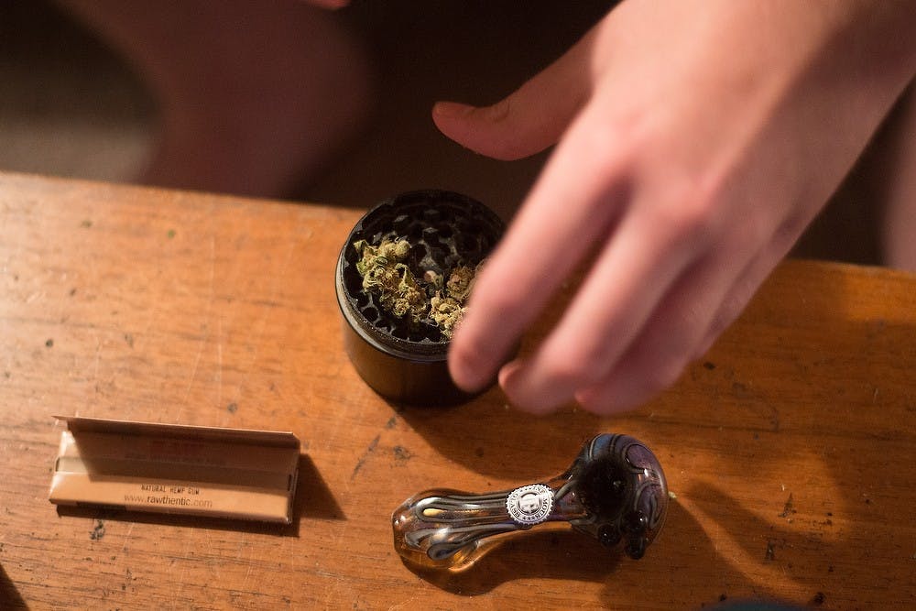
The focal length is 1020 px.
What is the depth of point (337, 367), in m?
0.359
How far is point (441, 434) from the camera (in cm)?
35.0
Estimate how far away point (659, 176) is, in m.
0.235
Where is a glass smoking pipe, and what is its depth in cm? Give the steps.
Position in the image: (570, 497)
Edges: (394, 536), (666, 484)
Apparent size = √((666 - 394)² + (536 - 484)²) = 277 px
Real size ≈ 8.7 cm
Distance = focal length × real size / apparent size = 1020 × 8.7 / 277 = 32.0 cm
